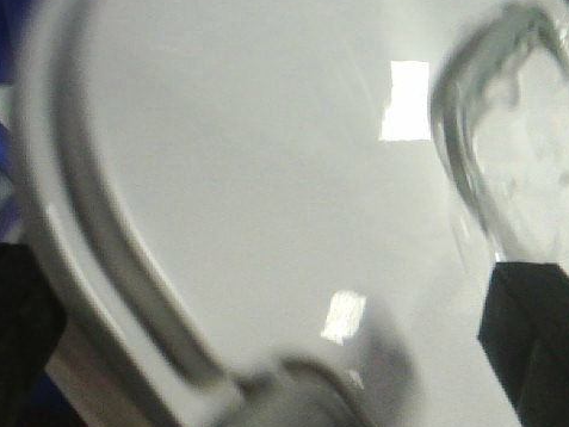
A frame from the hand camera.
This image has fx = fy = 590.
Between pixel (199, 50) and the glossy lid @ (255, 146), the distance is 2.6 cm.
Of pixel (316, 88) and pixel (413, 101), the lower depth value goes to pixel (316, 88).
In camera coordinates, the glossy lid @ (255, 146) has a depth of 13.6 cm.
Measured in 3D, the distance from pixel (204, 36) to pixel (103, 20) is 2.5 cm.
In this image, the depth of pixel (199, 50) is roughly 13.4 cm.
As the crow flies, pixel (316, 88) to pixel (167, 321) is 7.6 cm.
